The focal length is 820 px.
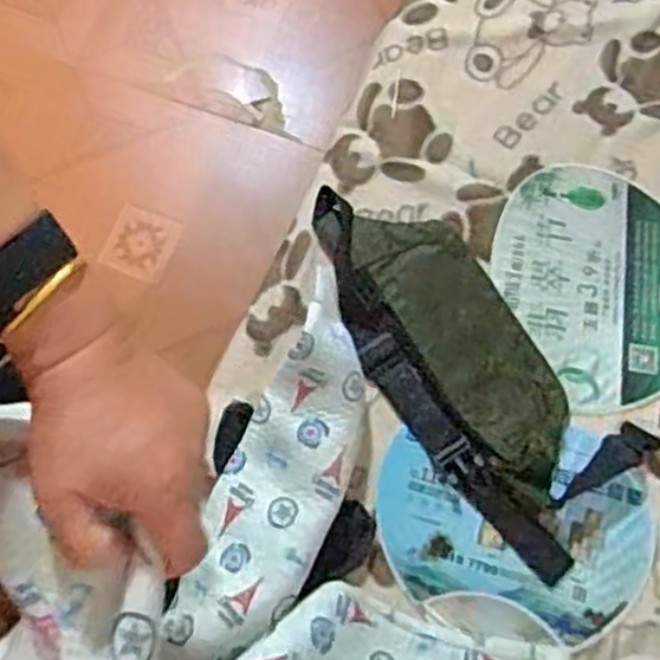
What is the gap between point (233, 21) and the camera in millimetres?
1346

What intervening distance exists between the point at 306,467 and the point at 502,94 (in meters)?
0.414

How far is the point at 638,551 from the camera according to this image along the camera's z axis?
2.427 feet

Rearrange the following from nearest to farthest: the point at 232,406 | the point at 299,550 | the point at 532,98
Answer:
the point at 299,550 < the point at 232,406 < the point at 532,98

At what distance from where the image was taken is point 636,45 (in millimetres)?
831

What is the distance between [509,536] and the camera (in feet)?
2.386

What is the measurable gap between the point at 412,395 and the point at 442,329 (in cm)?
6.4

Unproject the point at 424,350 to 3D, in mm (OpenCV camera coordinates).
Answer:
(82, 16, 740)

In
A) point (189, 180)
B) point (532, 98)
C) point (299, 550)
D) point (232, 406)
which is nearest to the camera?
point (299, 550)

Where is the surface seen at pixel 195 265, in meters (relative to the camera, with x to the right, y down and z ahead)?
(-0.210, -0.102, 1.276)

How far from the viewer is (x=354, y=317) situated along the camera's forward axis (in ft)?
2.465

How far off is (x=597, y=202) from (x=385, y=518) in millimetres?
357

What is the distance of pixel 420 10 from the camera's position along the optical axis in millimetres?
819

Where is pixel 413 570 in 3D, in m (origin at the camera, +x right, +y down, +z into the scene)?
(0.068, 0.197, 0.724)

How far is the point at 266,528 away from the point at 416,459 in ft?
0.477

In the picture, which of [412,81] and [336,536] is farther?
[412,81]

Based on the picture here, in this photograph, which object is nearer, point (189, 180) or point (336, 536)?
point (336, 536)

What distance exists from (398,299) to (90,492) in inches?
16.92

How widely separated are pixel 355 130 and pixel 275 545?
0.386 metres

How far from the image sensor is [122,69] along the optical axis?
4.327 ft

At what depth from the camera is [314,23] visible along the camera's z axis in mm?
1359

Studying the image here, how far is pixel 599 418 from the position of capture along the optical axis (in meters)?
0.751

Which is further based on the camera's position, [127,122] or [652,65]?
[127,122]
